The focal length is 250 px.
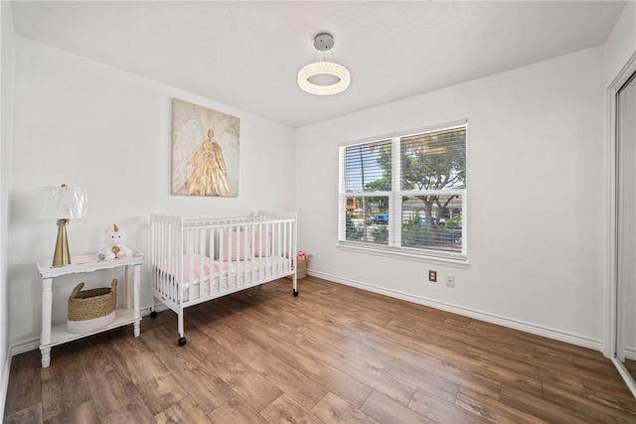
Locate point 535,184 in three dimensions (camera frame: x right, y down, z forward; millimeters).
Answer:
(1739, -223, 1995)

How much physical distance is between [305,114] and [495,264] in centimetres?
261

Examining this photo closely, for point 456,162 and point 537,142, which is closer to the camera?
point 537,142

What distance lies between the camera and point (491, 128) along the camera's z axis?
2178 mm

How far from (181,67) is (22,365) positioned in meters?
2.34

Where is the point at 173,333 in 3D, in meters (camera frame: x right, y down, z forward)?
(-1.15, 0.97, 1.99)

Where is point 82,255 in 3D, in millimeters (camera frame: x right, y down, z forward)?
(-1802, 335, 1909)

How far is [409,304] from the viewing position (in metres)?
2.57

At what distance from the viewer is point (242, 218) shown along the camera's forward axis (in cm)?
288

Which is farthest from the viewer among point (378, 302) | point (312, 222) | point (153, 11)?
point (312, 222)

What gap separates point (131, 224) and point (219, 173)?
0.98 m

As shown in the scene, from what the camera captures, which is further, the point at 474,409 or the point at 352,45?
the point at 352,45

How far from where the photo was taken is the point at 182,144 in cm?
249

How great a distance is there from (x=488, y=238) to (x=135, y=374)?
279 cm

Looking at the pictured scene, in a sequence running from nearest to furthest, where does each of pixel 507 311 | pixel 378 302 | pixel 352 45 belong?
pixel 352 45, pixel 507 311, pixel 378 302

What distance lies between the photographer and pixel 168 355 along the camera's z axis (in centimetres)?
168

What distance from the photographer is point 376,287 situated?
2.90m

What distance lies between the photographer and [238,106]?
2.92 metres

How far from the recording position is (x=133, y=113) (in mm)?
2199

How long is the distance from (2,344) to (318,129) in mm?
3290

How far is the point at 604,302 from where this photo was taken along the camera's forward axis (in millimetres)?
1722

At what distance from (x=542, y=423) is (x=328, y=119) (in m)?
3.25

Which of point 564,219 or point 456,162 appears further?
point 456,162
